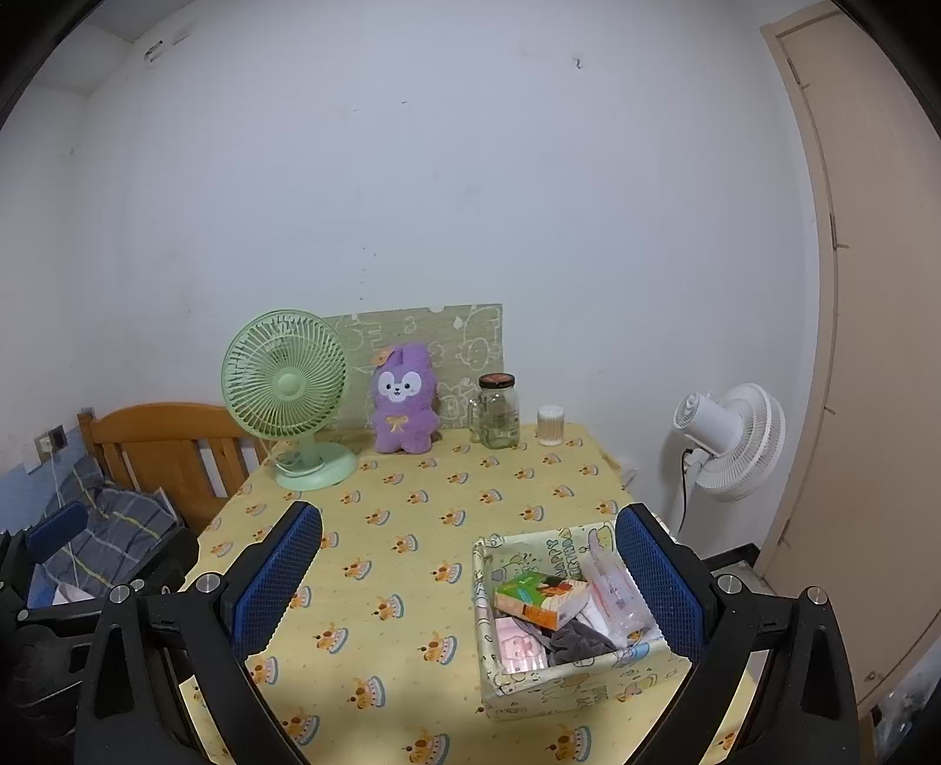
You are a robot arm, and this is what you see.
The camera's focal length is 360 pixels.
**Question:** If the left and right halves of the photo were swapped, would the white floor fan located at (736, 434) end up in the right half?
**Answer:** no

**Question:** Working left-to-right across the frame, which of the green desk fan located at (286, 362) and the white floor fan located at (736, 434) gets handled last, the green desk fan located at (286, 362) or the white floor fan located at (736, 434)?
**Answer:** the white floor fan

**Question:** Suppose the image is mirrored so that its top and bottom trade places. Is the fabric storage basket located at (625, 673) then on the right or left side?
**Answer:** right

